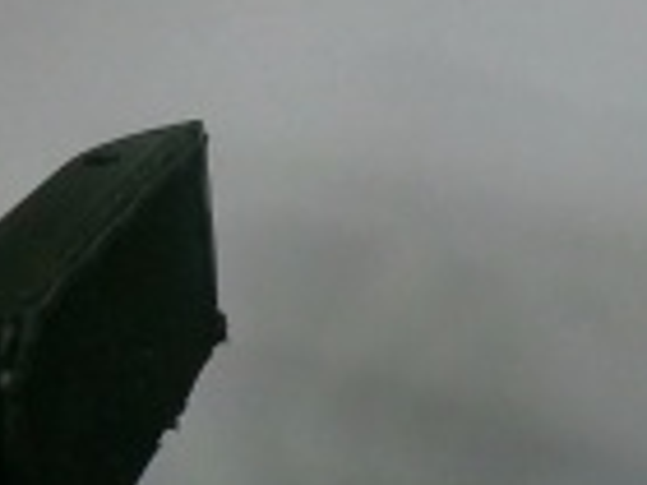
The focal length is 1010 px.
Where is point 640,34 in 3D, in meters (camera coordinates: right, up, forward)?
(0.049, 0.032, 0.150)

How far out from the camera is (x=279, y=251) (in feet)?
0.461

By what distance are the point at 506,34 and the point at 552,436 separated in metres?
0.066

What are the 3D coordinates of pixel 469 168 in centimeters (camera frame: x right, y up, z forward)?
(2.1, 1.1, 14.2)

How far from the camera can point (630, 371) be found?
0.401ft

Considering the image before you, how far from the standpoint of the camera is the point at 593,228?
133mm

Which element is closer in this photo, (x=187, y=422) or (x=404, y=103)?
(x=187, y=422)

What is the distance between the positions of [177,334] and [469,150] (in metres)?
0.064

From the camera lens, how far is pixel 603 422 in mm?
119

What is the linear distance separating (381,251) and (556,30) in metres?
0.047

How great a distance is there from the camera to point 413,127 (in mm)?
147

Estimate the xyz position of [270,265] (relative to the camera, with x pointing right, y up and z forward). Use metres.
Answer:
(-0.006, -0.003, 0.140)

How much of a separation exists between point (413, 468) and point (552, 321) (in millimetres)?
25

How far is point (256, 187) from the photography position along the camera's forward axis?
147 mm

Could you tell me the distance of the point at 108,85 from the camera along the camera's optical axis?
0.162 metres

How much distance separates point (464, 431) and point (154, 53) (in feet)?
0.263

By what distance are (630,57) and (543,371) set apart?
54 millimetres

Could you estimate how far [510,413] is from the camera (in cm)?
12.2

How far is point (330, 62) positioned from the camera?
15.7cm
